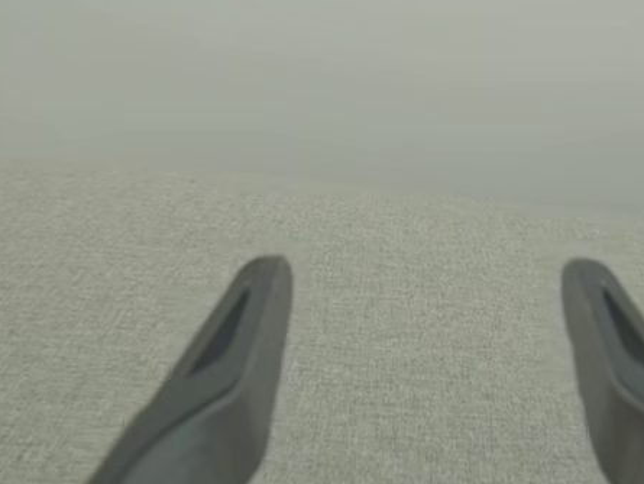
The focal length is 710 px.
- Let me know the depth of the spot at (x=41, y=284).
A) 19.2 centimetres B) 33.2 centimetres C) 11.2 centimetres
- B
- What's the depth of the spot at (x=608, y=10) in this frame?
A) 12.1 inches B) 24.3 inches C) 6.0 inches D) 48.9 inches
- B
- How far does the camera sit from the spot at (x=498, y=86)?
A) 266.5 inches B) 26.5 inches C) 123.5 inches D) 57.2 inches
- B
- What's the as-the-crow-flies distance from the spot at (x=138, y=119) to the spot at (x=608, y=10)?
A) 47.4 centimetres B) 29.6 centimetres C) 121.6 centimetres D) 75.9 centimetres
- A
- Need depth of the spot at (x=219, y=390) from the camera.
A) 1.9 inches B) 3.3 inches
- B
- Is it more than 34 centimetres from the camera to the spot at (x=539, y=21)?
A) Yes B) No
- A
